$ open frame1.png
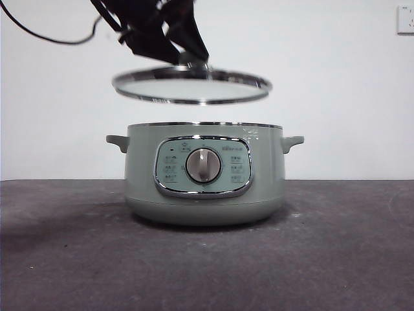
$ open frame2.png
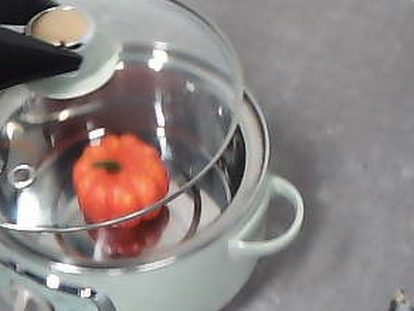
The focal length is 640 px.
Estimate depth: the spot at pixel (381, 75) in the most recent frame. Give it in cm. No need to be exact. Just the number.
74

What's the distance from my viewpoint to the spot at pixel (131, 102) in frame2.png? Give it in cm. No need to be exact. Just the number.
57

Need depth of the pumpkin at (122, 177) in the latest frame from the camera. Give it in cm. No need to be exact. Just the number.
51

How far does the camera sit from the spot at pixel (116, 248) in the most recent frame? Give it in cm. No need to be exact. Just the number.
55

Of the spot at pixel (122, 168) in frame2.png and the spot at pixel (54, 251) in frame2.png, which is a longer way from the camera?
spot at pixel (122, 168) in frame2.png

